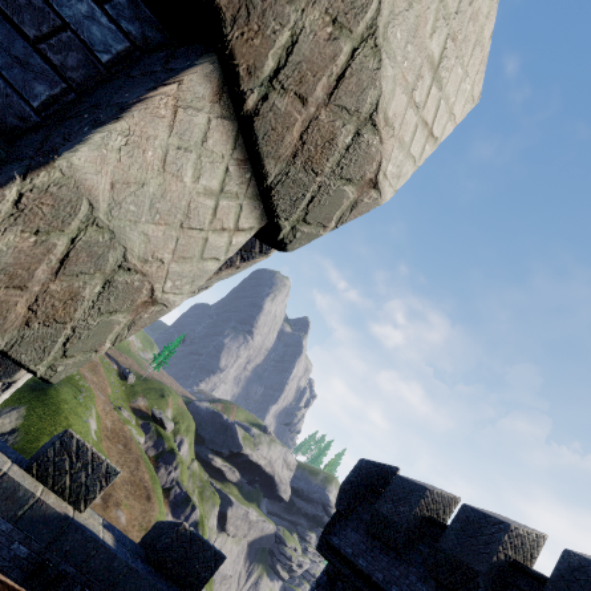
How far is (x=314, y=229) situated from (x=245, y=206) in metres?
0.47

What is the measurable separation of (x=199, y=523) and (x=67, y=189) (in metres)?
58.6

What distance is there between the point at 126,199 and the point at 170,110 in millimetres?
363

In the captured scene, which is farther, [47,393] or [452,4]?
[47,393]

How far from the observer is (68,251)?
1.60m

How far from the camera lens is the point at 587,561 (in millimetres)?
7205

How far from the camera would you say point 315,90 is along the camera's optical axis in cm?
189

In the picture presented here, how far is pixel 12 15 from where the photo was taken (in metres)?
1.55

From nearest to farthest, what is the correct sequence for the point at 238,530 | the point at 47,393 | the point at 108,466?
1. the point at 108,466
2. the point at 47,393
3. the point at 238,530

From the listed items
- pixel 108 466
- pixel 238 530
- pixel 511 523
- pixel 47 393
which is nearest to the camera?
pixel 108 466

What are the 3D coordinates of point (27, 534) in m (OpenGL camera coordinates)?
(-4.54, -4.06, -6.97)

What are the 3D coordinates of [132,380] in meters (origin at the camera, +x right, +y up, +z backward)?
(-26.61, -14.11, -68.78)

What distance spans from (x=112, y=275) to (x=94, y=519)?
841 centimetres

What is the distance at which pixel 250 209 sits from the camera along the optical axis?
218 centimetres

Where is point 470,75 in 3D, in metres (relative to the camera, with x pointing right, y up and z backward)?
(1.08, 1.34, -2.71)

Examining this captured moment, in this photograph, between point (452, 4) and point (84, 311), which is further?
point (452, 4)

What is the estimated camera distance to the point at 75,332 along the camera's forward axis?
72.3 inches

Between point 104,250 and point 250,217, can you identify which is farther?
point 250,217

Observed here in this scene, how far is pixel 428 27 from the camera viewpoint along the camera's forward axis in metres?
2.09

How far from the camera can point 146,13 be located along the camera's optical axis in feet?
5.74

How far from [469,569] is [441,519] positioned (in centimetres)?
258

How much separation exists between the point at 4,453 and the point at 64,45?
8383 millimetres

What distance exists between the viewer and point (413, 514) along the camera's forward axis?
10706 millimetres
